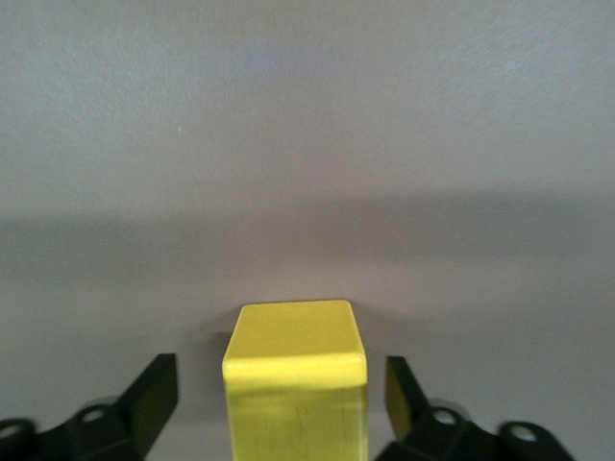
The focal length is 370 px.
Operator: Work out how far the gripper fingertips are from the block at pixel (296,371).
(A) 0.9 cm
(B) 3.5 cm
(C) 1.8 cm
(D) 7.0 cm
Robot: B
